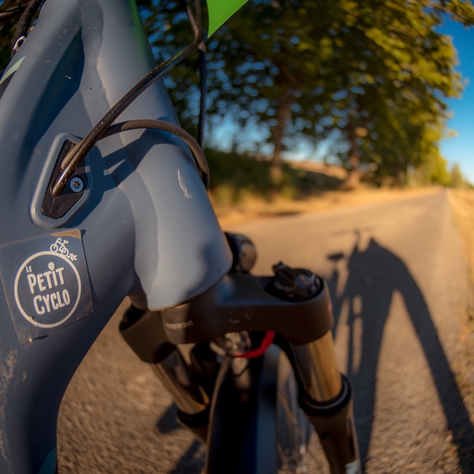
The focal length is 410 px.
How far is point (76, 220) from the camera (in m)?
0.229
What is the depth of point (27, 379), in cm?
22.1
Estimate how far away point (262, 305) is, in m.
0.316
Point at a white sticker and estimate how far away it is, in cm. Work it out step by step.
Location: (45, 283)
Edge pixels: (39, 336), (50, 235)
Size in the image = sqrt((50 - 39)^2 + (336 - 235)^2) = 102 px
Actual size: about 5.5 cm
Depth = focal length * actual size / size in the image = 410 * 5.5 / 102 = 22.1 cm
